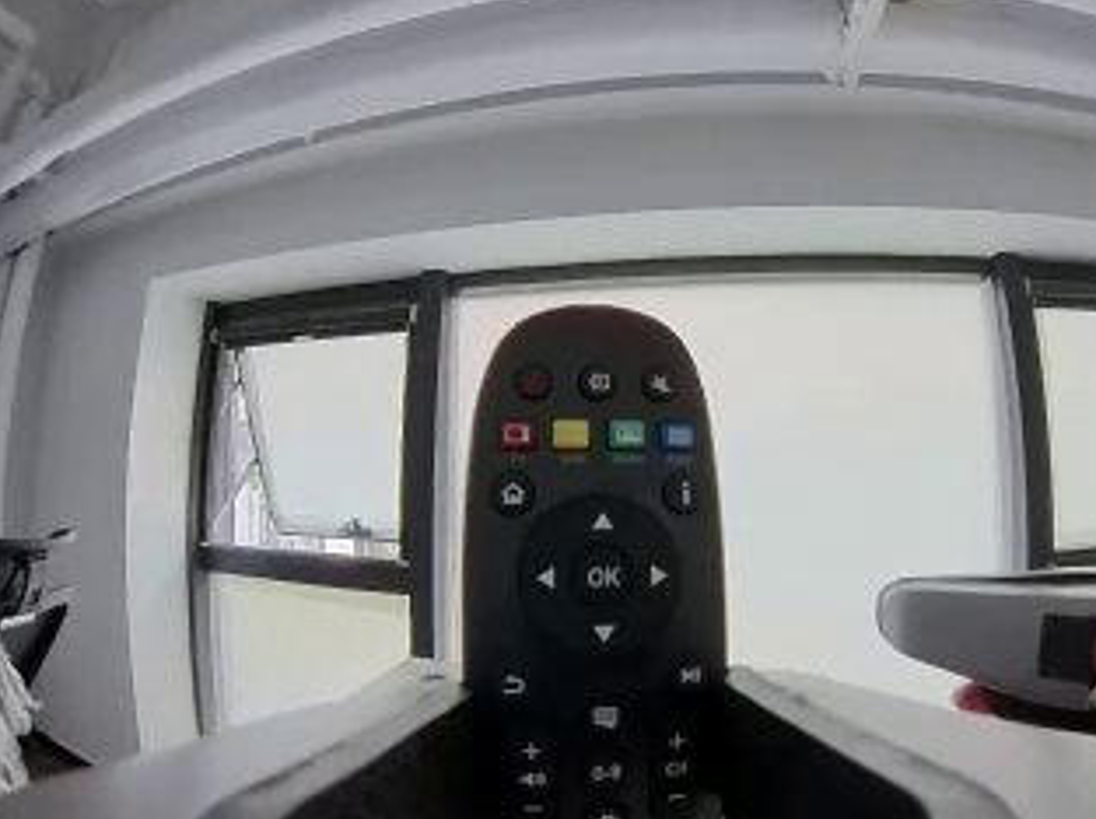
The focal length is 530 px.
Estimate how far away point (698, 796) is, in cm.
9.5
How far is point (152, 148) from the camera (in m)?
1.019
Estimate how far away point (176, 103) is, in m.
0.977
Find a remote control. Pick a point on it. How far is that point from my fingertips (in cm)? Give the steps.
Where the fingertips would meet: at (627, 669), depth ≈ 11.0 cm
Remote control: at (590, 551), depth ≈ 9.8 cm
Forward = object depth - fingertip depth = 9.8 - 11.0 = -1.2 cm
Right of the fingertips ≈ -0.8 cm
Down from the fingertips ≈ -3.0 cm
Straight-line distance = √(forward² + right² + down²) = √((-1.2)² + (-0.8)² + (-3.0)²) = 3.3 cm
